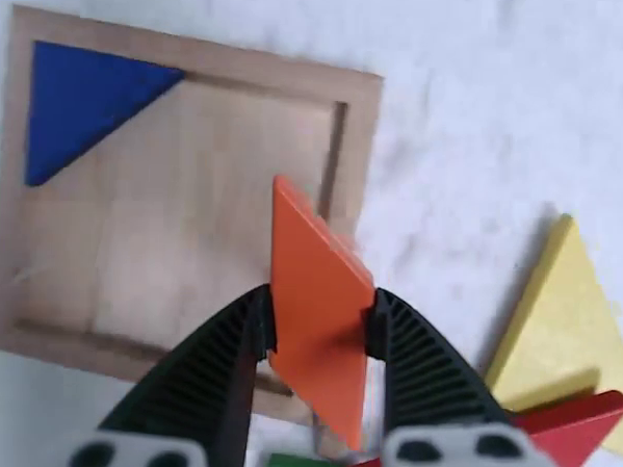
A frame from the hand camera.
Does the wooden tray located at (x=362, y=130) appear closer to the camera than the orange parallelogram located at (x=315, y=348) in this picture?
1: No
2: Yes
1

Give the 3D distance separating the wooden tray located at (x=362, y=130) and point (x=118, y=108).
1: 0.14 meters
2: 0.09 meters
3: 0.05 meters
4: 0.22 meters
2

Roughly how far is point (x=300, y=250) from the orange parallelogram located at (x=315, y=348) in the actual scene? Roughly is fine.
0.03 meters

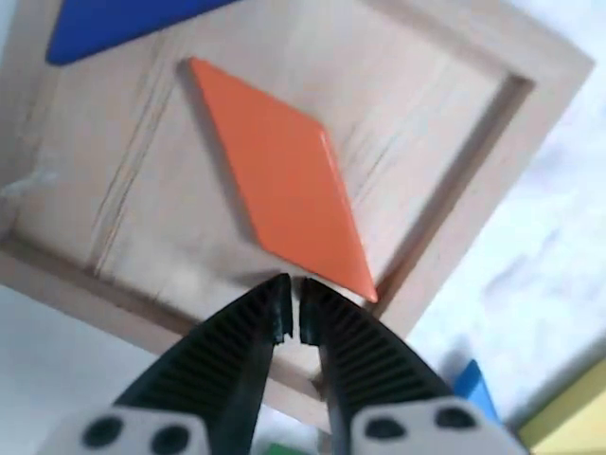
Does point (x=423, y=54) appear closer to the camera than point (x=42, y=299) in this picture?
1: No
2: Yes
2

Give the 3D distance separating the orange parallelogram located at (x=284, y=180) and point (x=279, y=401).
1: 0.07 meters
2: 0.14 meters
1

Roughly how far is point (x=39, y=353) from the square wooden tray located at (x=531, y=90) in the actual scene?
1: 0.11 meters
2: 0.17 meters
3: 0.04 meters
4: 0.07 meters
2

